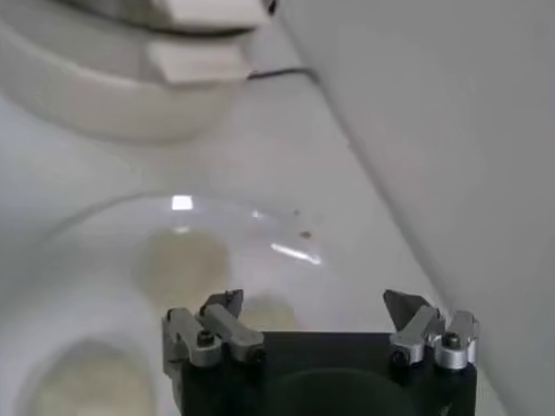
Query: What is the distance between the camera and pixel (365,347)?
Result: Depth: 15.0 centimeters.
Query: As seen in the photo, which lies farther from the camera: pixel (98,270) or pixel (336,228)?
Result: Pixel (336,228) is further.
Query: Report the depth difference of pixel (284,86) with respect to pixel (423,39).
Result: About 7.6 centimeters further away.
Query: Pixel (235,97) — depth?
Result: Its depth is about 48.2 centimeters.
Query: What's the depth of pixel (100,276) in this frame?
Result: It's 31.2 centimeters away.
